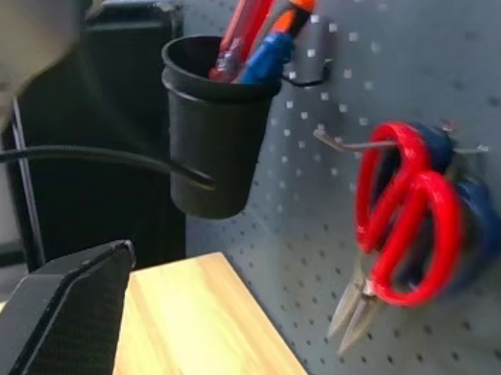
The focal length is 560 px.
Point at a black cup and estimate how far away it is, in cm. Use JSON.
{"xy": [219, 120], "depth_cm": 36.5}
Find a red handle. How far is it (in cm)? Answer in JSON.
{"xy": [430, 193], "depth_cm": 24.4}
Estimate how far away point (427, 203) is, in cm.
25.4
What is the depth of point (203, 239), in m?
0.71
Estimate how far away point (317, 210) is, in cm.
43.1
